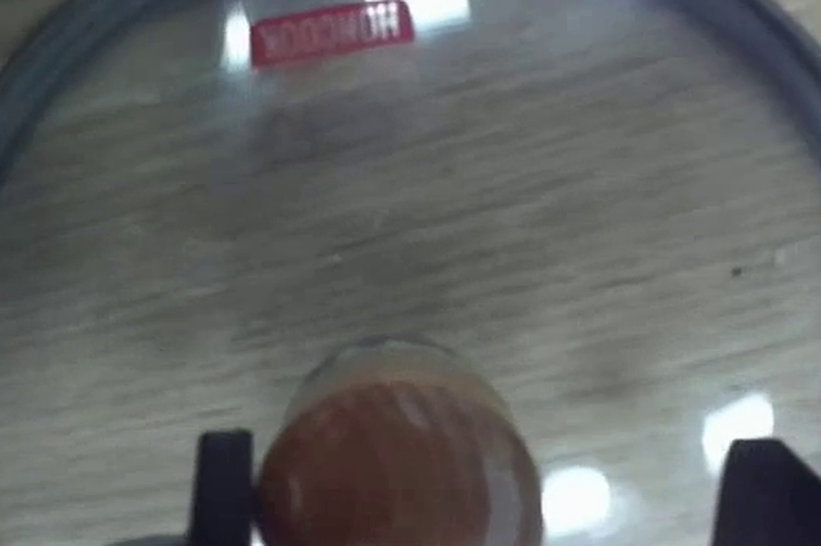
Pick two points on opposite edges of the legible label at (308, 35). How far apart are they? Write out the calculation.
Physical span ≈ 2.7 cm
Edge pixels: (251, 46), (410, 17)
Span in pixels = sqrt((410 - 251)^2 + (46 - 17)^2) = 162 px
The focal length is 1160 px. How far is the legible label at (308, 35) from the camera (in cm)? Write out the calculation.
Distance = focal length * physical span / span in pixels = 1160 * 2.7 / 162 = 19.3 cm
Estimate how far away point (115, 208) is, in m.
0.203
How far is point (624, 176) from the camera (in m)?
0.194
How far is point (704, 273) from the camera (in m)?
0.196
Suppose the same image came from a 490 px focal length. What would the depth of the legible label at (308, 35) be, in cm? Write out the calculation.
Distance = focal length * physical span / span in pixels = 490 * 2.7 / 162 = 8.2 cm
